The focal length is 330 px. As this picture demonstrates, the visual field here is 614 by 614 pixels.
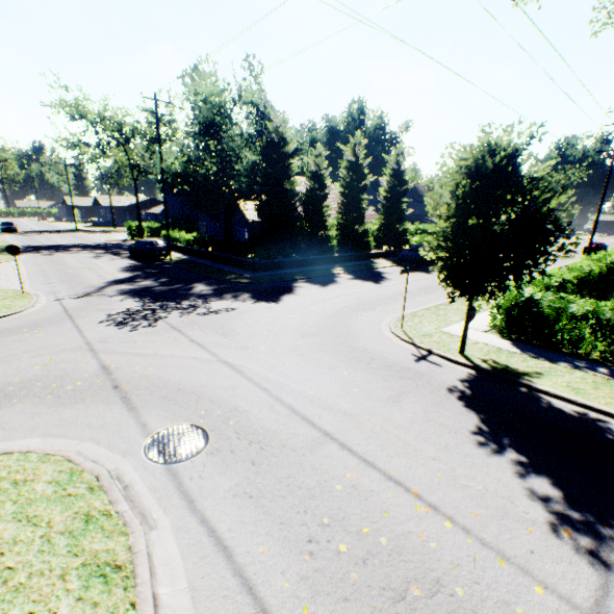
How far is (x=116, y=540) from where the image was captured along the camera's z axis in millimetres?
4184

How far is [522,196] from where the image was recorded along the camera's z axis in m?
8.85

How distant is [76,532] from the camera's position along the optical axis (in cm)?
428

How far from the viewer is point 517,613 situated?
3583 mm

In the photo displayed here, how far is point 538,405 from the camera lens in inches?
307

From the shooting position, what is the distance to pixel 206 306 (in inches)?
594

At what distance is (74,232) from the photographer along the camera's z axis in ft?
185

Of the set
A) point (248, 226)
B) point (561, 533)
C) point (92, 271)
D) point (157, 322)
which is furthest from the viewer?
point (248, 226)

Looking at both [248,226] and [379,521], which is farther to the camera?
[248,226]

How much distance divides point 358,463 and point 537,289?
10.6 m

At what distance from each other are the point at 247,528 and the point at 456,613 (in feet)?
8.71

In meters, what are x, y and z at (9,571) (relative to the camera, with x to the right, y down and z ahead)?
(-3.46, 3.08, 3.78)

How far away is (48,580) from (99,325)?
33.1 ft

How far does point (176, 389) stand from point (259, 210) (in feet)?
64.8

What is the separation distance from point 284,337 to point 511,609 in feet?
28.9

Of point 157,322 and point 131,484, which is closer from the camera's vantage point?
point 131,484

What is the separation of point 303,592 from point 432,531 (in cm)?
196

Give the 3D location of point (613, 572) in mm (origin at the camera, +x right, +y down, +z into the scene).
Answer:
(3806, 3306, 4043)

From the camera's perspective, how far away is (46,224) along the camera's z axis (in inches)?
3109

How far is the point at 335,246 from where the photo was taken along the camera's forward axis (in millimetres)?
28899

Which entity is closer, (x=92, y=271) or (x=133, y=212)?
(x=92, y=271)

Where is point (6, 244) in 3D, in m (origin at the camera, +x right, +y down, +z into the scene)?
(-32.55, -6.79, 36.30)

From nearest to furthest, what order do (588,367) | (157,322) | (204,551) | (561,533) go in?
(204,551)
(561,533)
(588,367)
(157,322)
